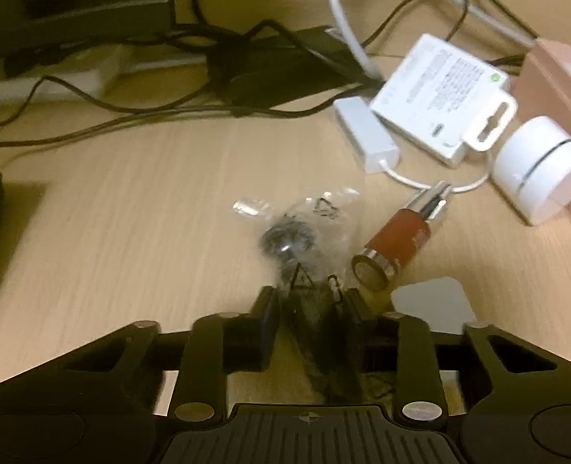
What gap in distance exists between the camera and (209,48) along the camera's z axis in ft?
0.900

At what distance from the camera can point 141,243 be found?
0.647 feet

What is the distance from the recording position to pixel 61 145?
25.0 cm

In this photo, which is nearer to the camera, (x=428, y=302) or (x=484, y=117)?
(x=428, y=302)

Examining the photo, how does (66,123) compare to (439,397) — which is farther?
(66,123)

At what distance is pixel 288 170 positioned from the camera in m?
0.229

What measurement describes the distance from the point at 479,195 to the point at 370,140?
7.6 cm

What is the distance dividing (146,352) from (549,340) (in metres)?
0.179

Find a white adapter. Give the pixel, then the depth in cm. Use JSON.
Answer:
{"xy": [440, 98], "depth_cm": 21.3}

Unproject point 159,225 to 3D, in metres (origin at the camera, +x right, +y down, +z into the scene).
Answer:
(-0.070, -0.003, 0.205)

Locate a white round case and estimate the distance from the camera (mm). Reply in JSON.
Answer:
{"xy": [538, 168], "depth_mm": 169}

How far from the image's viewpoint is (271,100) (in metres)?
0.263

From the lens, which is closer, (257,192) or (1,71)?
(257,192)

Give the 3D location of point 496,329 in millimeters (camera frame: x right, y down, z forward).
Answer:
(52, 25, 83)

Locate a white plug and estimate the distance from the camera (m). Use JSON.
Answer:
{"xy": [436, 305], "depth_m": 0.148}

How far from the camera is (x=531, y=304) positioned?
16.7cm

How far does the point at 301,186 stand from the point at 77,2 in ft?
0.540

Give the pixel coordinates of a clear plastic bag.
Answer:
(300, 235)

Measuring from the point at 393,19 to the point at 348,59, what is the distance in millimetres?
81

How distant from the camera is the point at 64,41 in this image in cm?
16.8

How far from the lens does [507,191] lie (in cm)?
19.5
